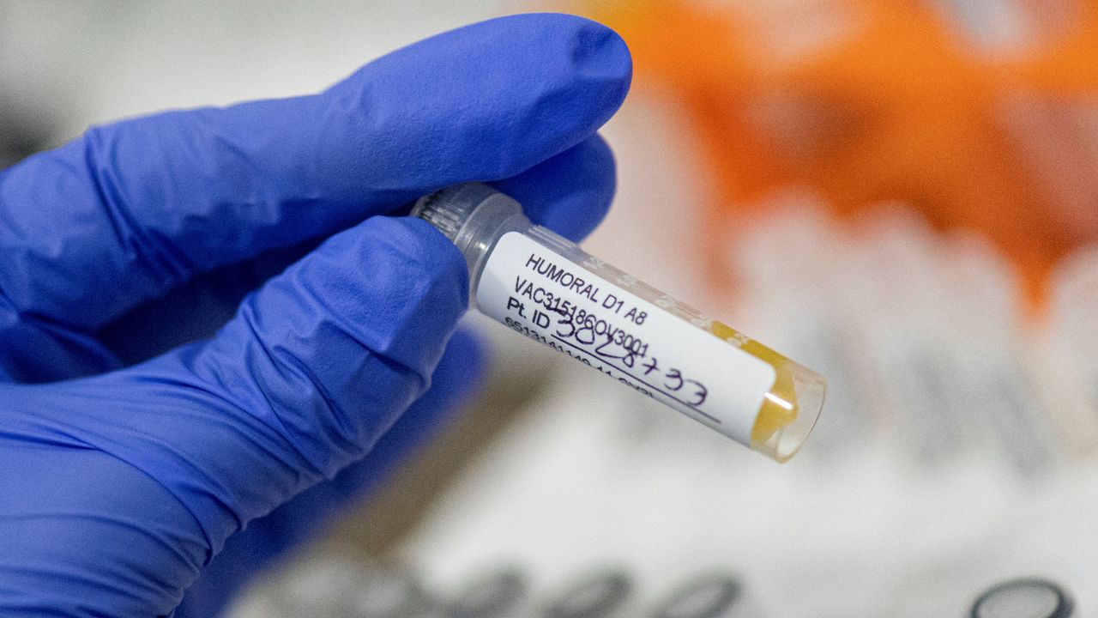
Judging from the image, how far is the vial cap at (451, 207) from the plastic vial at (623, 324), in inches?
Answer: 1
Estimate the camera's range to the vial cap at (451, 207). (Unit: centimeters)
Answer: 12
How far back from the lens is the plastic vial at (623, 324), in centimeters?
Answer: 11
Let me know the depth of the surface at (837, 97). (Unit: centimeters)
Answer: 17
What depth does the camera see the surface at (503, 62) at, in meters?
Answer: 0.12
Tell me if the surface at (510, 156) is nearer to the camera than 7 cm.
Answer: No
